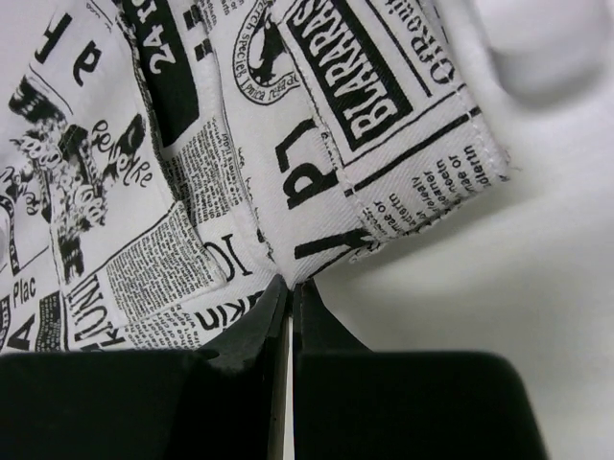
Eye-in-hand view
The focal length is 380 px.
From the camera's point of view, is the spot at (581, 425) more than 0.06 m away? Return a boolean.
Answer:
True
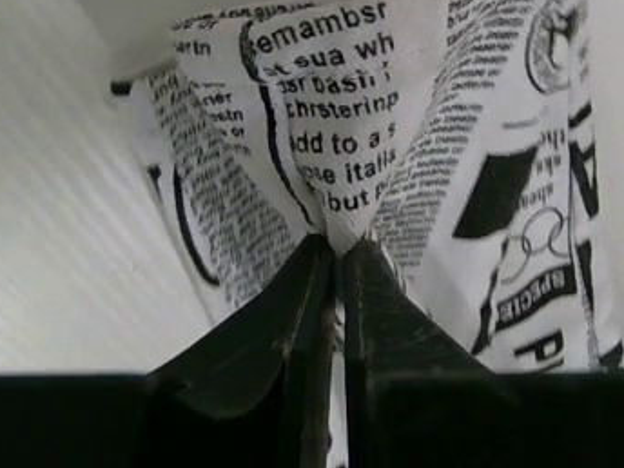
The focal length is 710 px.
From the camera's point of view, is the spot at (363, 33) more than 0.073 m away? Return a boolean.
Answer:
True
